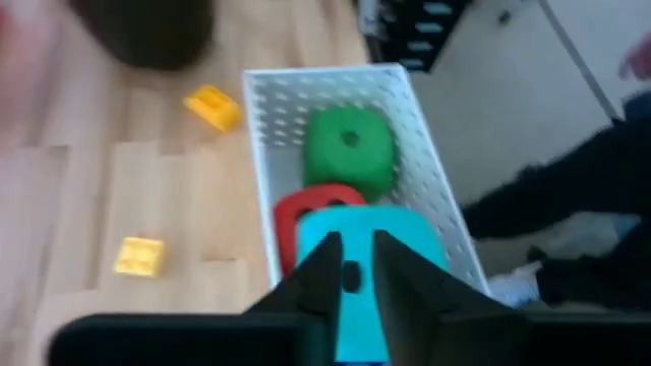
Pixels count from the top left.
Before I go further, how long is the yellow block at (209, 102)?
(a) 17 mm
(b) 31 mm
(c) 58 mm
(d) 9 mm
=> c
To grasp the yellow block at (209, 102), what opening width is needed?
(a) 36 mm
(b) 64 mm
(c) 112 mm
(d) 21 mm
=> a
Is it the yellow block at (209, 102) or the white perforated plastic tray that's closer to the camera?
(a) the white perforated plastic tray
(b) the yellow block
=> a
